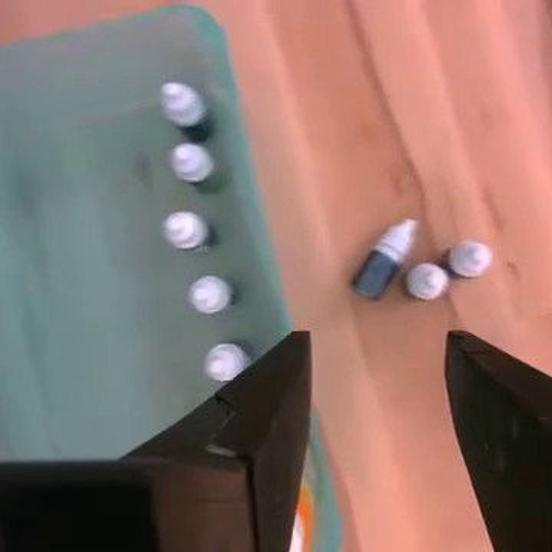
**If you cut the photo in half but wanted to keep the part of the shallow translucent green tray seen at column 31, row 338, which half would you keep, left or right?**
left

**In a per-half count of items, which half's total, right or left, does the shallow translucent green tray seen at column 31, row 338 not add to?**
right

